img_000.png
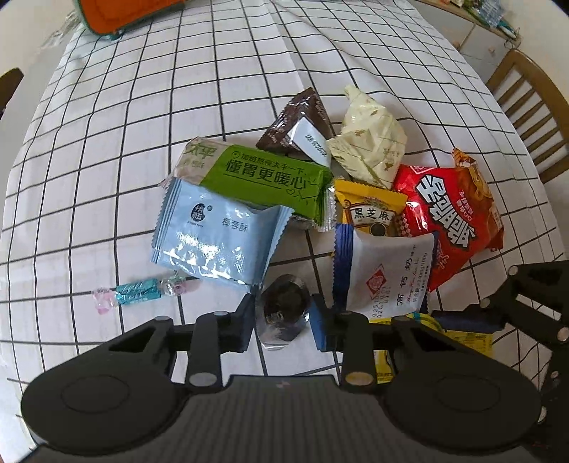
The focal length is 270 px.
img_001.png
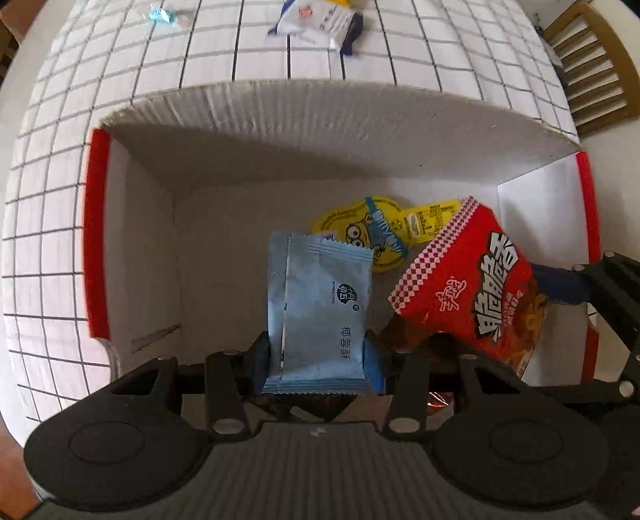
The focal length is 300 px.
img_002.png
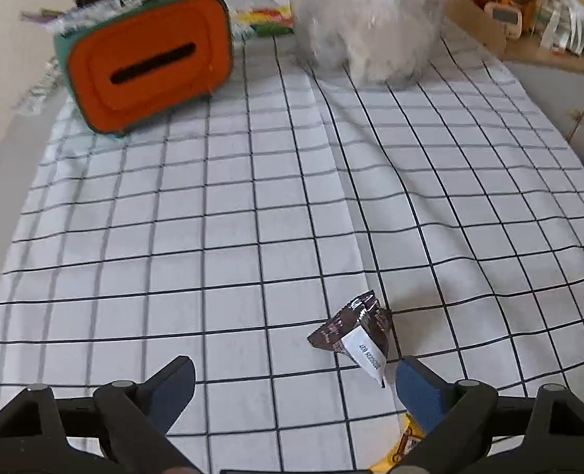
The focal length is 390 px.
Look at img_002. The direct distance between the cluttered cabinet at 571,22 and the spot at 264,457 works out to 31.7 in.
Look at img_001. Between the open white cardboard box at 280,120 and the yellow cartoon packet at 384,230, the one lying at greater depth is the yellow cartoon packet.
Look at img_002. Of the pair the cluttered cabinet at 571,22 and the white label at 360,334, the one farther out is the cluttered cabinet.
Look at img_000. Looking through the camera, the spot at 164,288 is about 6.5 in away.
